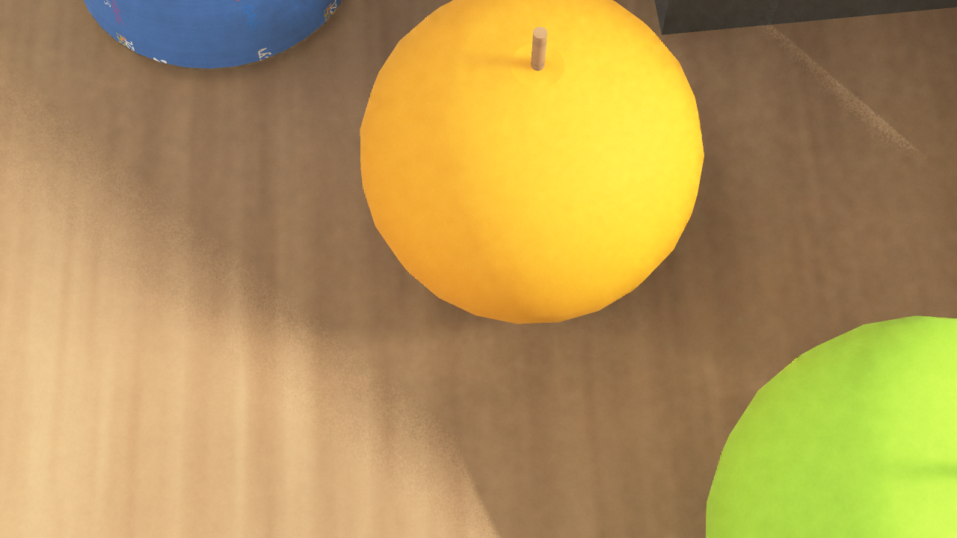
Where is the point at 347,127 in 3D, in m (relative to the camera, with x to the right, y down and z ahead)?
(-0.029, -0.032, 0.347)

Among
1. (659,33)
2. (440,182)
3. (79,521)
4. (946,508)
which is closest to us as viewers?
(946,508)

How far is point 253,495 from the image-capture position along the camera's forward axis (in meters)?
0.309

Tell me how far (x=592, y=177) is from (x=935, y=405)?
0.072 m

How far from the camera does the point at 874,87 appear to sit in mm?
353

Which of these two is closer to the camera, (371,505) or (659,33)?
(371,505)

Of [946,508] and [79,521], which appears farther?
[79,521]

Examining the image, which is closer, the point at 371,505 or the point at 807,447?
the point at 807,447

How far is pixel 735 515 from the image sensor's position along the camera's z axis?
25.6cm

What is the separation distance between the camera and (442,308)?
32.7 cm

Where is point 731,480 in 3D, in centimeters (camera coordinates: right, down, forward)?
(4.3, 3.6, 26.0)

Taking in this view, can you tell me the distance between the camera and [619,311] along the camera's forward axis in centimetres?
32.7

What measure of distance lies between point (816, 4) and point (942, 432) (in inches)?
5.65

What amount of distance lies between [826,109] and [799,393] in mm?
112

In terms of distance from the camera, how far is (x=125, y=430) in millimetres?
314

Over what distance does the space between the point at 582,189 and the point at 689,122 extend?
0.029 metres

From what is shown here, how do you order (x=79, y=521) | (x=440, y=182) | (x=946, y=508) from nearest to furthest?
1. (x=946, y=508)
2. (x=440, y=182)
3. (x=79, y=521)

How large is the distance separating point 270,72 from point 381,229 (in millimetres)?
70

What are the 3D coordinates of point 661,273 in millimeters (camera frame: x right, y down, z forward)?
(39, 1, 331)

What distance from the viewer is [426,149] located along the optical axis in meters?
0.281

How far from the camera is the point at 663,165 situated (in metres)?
0.284

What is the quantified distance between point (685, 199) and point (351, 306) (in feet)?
0.254

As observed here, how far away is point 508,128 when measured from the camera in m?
0.276
